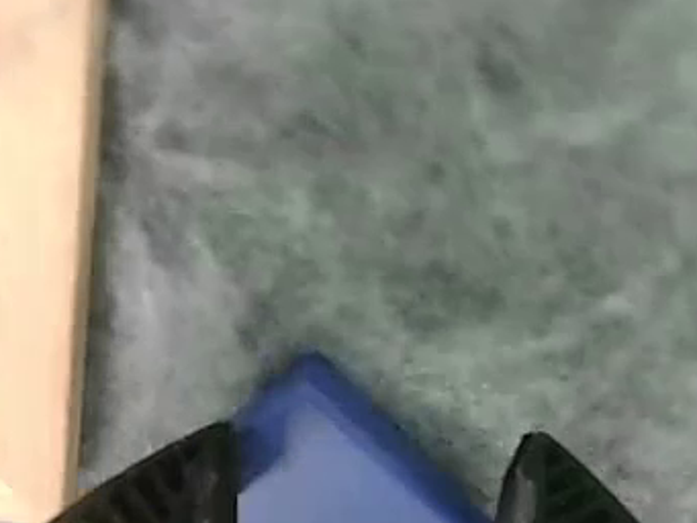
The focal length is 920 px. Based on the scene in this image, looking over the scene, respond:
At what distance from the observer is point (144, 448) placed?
12.3 centimetres

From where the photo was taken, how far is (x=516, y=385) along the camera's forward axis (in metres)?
0.12

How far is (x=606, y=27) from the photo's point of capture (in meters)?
0.10

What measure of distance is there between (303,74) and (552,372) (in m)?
0.05

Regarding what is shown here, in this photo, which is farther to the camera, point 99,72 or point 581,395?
point 581,395

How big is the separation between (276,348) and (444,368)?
2.2 centimetres

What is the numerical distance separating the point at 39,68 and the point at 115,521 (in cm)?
5.0

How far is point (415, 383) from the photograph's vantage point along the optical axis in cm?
11.9

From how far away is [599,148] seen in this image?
0.338 ft

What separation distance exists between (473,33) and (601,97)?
0.052 feet

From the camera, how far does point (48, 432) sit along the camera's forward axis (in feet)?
0.36

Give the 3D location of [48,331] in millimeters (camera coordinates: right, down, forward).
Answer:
(-34, 8, 103)

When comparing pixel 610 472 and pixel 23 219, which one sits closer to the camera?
pixel 23 219

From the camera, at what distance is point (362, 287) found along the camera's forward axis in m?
0.11

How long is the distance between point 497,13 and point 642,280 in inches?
1.48

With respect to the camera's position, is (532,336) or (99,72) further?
(532,336)

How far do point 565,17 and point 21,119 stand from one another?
0.06 metres

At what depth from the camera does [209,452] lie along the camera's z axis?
11.2 cm

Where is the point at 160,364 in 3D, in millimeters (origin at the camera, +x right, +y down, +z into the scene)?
(-24, 13, 116)

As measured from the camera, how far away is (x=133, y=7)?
93mm

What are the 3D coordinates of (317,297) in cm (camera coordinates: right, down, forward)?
(-0.4, 0.4, 11.2)
